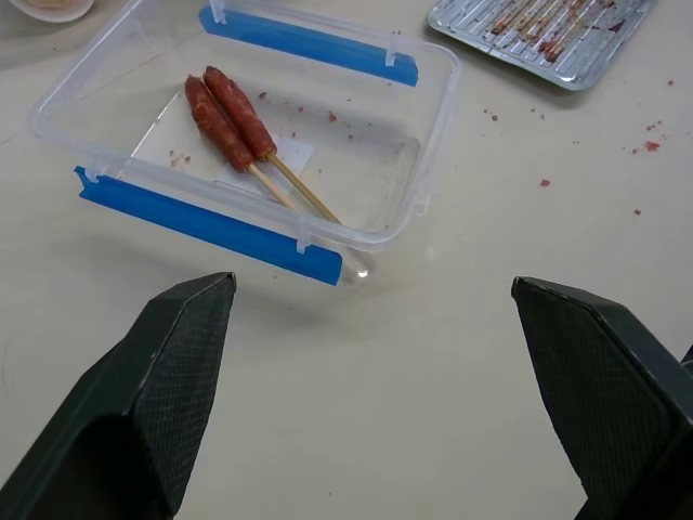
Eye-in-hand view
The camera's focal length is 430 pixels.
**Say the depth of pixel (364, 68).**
roughly 29.6 cm

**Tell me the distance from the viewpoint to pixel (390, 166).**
roughly 30.9 cm

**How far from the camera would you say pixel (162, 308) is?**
roughly 7.3 cm

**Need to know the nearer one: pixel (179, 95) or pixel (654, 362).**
pixel (654, 362)

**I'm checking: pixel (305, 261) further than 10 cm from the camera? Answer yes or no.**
yes

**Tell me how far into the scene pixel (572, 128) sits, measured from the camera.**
roughly 32.5 cm

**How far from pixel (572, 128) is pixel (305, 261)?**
roughly 24.2 cm

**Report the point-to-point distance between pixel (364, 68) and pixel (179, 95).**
roughly 15.4 cm

